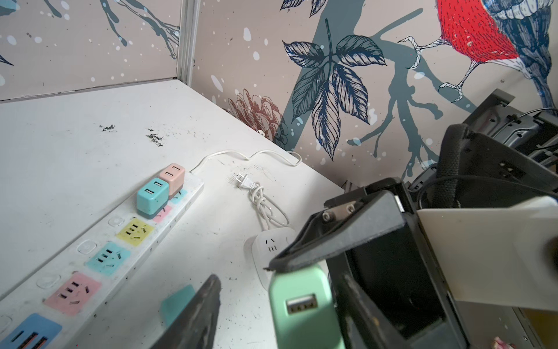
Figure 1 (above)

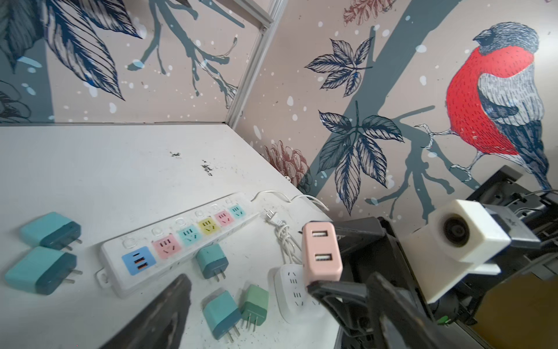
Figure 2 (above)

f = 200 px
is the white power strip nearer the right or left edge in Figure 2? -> left
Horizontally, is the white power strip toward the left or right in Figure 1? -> left
